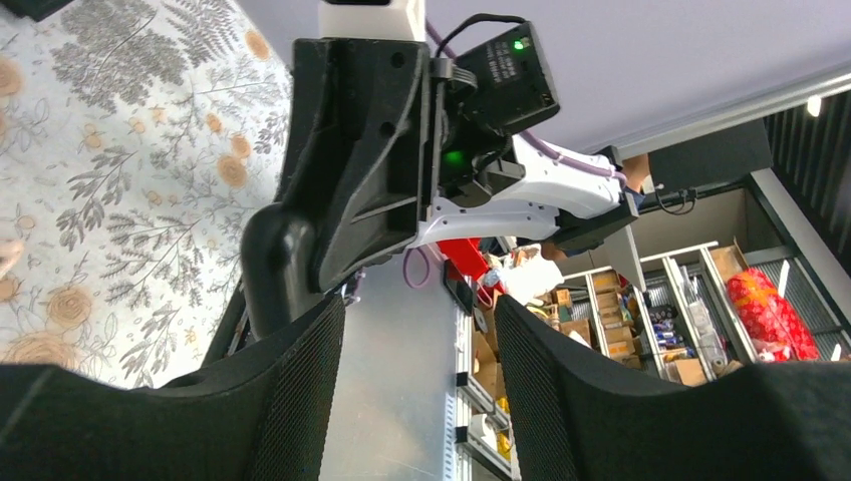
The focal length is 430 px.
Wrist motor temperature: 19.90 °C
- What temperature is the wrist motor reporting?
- 19.90 °C
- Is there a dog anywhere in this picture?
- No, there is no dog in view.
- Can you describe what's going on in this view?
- Two black ribbed gripper fingers point into the scene, with a white and black robot arm in front of them. To the left is a pale surface with a leaf and flower pattern, and on the right there are shelves packed with boxes and other items. A bright red bundle also sits on the shelving at the far right.
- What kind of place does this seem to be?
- It looks like an indoor workshop or storage area with shelves full of boxes.
- Looking at the image, how far left or right of the fingertips is the point at (279, 264) in centimeters? Return JSON. Count left as positive.
- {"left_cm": 5.3}
